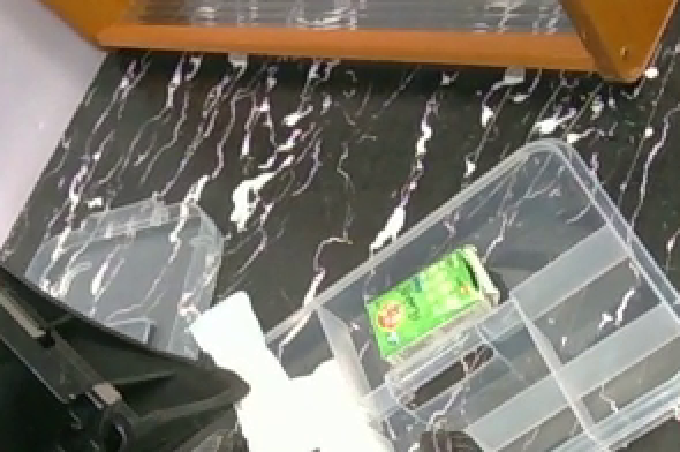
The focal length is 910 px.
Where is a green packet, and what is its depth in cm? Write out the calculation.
Pixel: (452, 289)
Edges: (375, 332), (486, 272)
Span in the image = √((486 - 375)² + (332 - 272)²) = 126 px
Real span ≈ 6.1 cm
Distance = focal length · real span / span in the image = 910 · 6.1 / 126 = 44.1 cm
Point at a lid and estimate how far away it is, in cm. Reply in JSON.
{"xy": [579, 353], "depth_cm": 40.1}
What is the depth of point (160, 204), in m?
0.611
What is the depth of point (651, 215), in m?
0.412
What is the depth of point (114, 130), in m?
0.707
